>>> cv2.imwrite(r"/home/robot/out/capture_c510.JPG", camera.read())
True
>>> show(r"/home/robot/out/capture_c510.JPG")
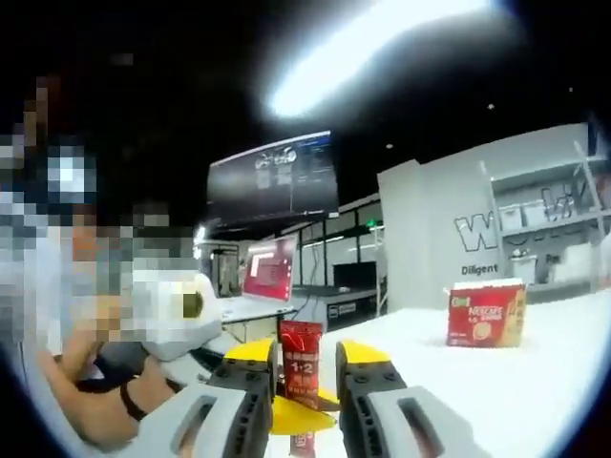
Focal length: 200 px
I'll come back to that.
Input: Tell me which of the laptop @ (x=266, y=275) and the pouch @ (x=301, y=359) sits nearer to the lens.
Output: The pouch
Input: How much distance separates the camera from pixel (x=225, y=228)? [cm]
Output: Approx. 80.1 cm
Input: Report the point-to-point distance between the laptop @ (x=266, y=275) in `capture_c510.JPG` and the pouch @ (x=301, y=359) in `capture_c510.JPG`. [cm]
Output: Approx. 67.3 cm
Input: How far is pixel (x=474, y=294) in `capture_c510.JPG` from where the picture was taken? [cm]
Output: Approx. 38.5 cm
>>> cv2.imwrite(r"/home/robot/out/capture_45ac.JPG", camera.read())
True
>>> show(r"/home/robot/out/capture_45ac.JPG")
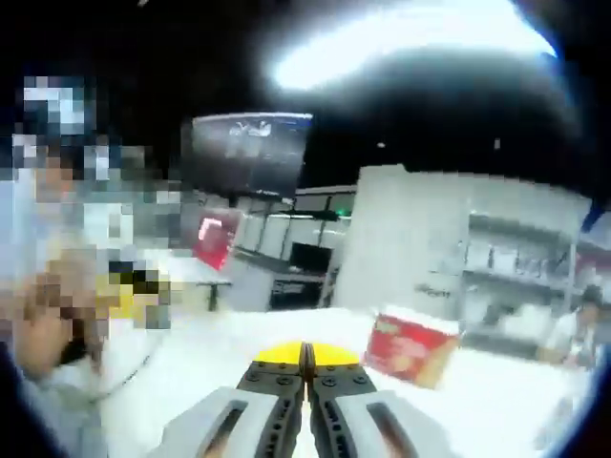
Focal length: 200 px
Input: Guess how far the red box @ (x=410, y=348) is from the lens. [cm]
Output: Approx. 42.8 cm
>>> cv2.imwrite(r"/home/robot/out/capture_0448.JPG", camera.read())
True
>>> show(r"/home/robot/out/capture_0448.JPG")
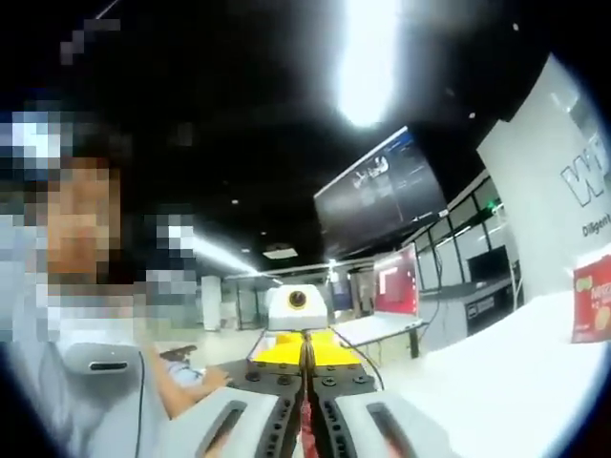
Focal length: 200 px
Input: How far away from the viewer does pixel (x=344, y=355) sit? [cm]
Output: Approx. 9.1 cm
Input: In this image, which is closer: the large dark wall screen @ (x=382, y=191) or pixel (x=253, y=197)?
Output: The large dark wall screen @ (x=382, y=191)
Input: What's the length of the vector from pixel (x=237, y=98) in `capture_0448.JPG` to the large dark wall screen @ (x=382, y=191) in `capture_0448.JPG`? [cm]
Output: Approx. 170.5 cm
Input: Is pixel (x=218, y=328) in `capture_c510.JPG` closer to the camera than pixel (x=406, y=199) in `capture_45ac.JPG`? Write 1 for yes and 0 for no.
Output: 1
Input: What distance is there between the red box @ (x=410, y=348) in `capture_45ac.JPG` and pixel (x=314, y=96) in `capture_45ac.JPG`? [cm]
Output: Approx. 224.7 cm
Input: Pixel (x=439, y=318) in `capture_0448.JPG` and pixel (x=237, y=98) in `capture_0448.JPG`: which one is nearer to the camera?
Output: Pixel (x=237, y=98) in `capture_0448.JPG`
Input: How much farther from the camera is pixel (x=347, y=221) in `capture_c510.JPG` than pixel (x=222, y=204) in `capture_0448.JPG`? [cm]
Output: 117.2 cm
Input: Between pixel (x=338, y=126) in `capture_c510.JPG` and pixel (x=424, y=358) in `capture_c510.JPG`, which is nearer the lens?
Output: Pixel (x=424, y=358) in `capture_c510.JPG`
